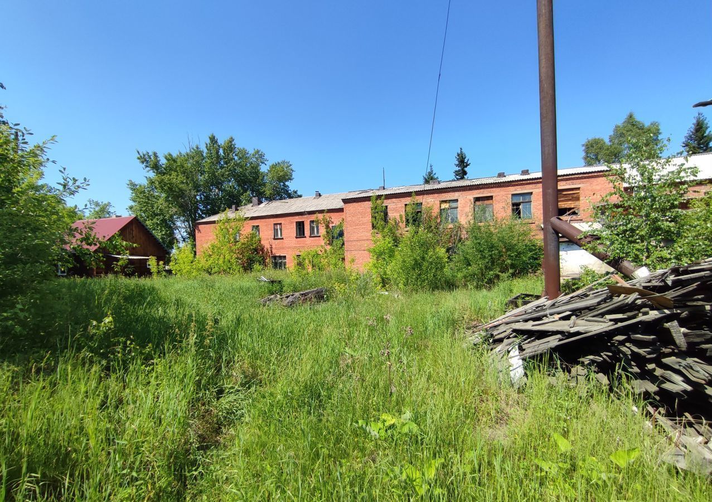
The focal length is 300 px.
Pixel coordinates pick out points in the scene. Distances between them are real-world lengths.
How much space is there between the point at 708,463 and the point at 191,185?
50.2m

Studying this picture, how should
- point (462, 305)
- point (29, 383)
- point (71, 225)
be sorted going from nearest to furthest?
point (29, 383) → point (71, 225) → point (462, 305)

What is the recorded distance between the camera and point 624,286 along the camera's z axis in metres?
3.72

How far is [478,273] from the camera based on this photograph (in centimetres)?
1572

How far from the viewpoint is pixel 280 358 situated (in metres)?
4.16

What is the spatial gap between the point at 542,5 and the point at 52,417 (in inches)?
386

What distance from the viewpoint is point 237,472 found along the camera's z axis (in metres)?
2.22

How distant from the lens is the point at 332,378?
3562 mm

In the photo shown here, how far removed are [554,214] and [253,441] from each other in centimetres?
685

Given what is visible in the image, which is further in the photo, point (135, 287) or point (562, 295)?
point (135, 287)

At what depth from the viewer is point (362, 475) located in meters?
2.14

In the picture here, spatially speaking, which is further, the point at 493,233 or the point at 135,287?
the point at 493,233

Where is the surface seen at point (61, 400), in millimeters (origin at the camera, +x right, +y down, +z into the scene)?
(-2549, 1296, 2568)

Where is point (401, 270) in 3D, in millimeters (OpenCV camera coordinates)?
(2103, 911, 13648)

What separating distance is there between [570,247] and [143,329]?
66.2 ft

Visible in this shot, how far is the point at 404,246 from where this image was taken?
47.4 ft

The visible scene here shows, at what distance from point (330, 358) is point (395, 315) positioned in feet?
7.92

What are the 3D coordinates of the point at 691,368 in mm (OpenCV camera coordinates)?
(3314, 1166, 2934)

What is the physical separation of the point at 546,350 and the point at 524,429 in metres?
1.67

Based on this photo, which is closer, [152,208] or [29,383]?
[29,383]

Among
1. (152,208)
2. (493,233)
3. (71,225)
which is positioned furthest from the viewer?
(152,208)

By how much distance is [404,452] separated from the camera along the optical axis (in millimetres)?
2297

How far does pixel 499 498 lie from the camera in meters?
1.87
